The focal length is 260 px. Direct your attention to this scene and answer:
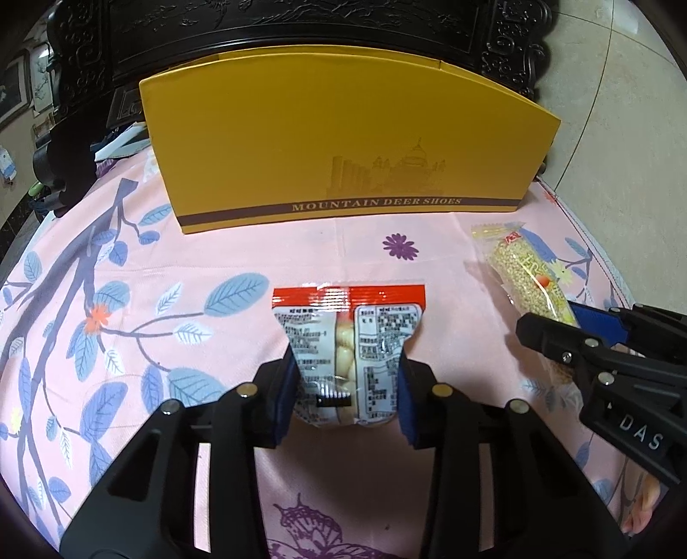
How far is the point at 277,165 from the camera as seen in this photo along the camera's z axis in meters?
0.151

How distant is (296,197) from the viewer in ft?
0.572

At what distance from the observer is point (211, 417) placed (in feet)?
0.218

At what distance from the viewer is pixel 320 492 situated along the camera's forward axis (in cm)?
8.4

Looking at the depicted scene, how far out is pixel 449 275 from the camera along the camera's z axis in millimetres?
171

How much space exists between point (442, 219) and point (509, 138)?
0.308 ft

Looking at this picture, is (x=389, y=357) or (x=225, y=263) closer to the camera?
(x=389, y=357)

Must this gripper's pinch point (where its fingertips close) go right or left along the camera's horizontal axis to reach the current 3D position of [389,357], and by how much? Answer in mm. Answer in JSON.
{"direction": "right", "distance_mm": 18}

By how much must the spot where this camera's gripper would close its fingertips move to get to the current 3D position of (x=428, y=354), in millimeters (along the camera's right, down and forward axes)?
(46, 9, 2)

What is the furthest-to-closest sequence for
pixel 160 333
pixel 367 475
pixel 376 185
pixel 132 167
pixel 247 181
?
pixel 132 167, pixel 376 185, pixel 247 181, pixel 160 333, pixel 367 475

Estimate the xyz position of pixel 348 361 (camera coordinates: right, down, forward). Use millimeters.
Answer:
(2, 33, 96)

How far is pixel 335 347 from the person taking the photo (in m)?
0.099

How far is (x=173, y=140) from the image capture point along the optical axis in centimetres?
11.7

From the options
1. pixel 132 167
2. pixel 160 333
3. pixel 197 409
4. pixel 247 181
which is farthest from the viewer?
pixel 132 167

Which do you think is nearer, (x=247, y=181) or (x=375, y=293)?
(x=375, y=293)

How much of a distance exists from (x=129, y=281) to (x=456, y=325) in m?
0.221

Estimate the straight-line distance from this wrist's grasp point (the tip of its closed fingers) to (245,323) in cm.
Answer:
5.4

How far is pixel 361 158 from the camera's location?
16.0 centimetres

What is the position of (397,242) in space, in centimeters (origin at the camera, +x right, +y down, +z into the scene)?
(3.9, -2.2, 18.7)

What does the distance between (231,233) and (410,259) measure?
0.128 metres

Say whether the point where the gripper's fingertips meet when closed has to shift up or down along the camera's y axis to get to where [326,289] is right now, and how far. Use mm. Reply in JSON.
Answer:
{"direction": "up", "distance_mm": 28}

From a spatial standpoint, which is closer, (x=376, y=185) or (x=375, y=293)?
(x=375, y=293)

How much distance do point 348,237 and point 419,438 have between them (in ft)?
0.467

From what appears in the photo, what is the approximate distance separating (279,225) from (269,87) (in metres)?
0.100

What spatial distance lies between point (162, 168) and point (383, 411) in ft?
0.594

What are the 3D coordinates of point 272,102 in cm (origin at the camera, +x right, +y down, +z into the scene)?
(-3.9, -9.3, 11.8)

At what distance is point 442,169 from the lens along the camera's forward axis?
178 mm
